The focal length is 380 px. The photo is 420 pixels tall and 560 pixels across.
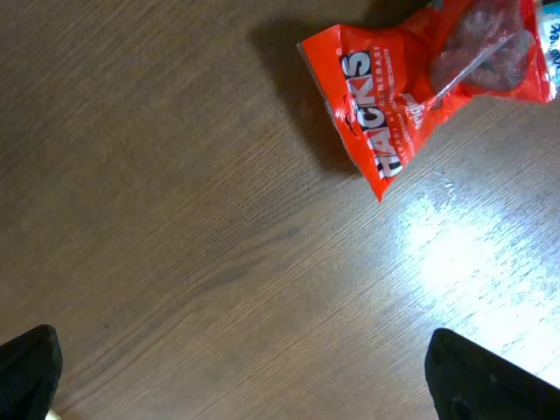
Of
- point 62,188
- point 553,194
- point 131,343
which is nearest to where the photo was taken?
point 62,188

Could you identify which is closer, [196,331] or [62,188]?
[62,188]

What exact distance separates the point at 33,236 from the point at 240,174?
16.5cm

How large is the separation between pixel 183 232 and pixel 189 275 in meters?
0.035

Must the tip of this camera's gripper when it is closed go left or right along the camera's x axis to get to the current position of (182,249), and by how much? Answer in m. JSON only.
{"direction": "left", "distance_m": 0.065}

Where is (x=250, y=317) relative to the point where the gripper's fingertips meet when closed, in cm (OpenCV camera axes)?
(-1.4, 5.2, 20.9)

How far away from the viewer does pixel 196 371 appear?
0.306 metres

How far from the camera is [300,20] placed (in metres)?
0.268

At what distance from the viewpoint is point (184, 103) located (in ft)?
0.876

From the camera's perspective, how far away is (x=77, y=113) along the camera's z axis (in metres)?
0.258

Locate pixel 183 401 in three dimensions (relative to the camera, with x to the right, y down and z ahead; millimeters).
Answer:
(-81, 161, 310)

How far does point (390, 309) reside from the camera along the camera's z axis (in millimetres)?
320

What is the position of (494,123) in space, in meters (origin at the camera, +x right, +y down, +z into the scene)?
(0.161, -0.066, 0.302)

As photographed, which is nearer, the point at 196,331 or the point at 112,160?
the point at 112,160

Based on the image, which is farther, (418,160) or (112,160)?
(418,160)

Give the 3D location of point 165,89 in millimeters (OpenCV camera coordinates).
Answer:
(-82, -86, 263)

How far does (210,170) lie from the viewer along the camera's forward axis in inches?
10.95

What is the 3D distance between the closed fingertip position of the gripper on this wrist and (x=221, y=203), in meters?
0.197

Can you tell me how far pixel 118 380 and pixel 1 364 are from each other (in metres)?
0.269

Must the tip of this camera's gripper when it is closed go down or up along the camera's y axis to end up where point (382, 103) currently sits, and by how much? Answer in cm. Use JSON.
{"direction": "up", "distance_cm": 10.1}

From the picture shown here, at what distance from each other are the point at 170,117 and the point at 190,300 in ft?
0.465

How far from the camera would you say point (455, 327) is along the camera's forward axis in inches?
13.03

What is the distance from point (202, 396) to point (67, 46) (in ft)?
0.952

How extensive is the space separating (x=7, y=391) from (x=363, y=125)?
0.233 metres

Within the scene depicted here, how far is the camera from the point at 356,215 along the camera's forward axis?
30.0 centimetres

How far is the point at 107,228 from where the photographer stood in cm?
27.5

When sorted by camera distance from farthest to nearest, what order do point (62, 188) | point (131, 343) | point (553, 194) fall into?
point (553, 194)
point (131, 343)
point (62, 188)
